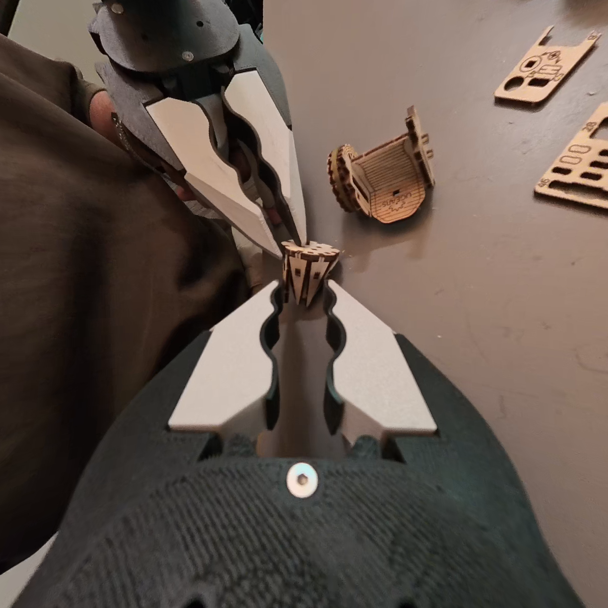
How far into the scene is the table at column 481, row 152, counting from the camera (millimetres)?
122 millimetres from the camera.
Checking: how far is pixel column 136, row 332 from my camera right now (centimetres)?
I'd say 22.7 centimetres.
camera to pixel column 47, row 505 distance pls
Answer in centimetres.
Somewhere near 18.3 centimetres.
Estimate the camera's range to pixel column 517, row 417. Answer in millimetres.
Around 94 millimetres.
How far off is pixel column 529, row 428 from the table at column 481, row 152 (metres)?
Looks like 0.121 metres.
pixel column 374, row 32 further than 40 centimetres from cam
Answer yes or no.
no
